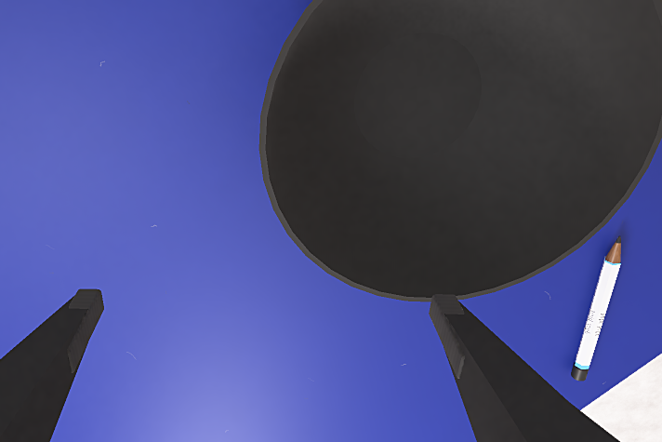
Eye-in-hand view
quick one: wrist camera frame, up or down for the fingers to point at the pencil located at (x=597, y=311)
Down

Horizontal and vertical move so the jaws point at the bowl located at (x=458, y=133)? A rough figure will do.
Right 0.12 meters, then up 0.00 meters

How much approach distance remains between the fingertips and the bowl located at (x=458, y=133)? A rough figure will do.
0.16 meters

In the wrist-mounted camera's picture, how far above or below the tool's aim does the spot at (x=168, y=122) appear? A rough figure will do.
Up 0.01 meters

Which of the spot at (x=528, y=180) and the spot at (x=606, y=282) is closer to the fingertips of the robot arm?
The spot at (x=528, y=180)

